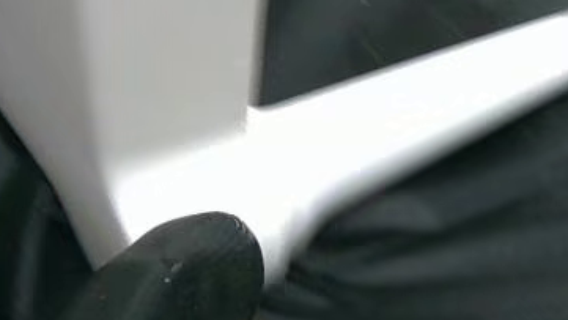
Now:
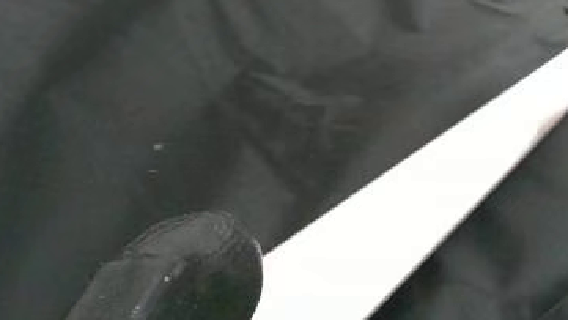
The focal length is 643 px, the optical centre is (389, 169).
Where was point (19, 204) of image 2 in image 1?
[277, 22]
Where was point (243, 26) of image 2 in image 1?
out of view
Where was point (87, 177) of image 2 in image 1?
[318, 13]
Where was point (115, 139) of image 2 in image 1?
out of view
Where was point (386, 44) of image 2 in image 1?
out of view
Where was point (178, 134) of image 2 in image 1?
out of view
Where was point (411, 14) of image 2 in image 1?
out of view
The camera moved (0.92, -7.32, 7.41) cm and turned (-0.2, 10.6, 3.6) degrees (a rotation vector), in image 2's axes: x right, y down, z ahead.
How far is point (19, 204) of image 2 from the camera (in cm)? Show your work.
Same point in image 1: (277, 22)
Lens distortion: small
With the camera's turn undone = (277, 22) rotated by (0.2, -10.6, -3.6) degrees = (139, 23)
Parallax in y = 23 - 204 = -181 px
Pixels from centre = 23 - 169 = -146 px
Depth = (focal length · move down - pixels from centre · move ahead) / parallax = (643 · (-7.32) - (-146) · 7.41) / (-181) = (-4706.76 - (-1081.86)) / (-181) = -3624.9 / (-181) = 20.0 cm
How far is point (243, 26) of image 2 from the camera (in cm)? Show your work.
Same point in image 1: out of view, so can't triangulate
Depth ≈ 30.9 cm
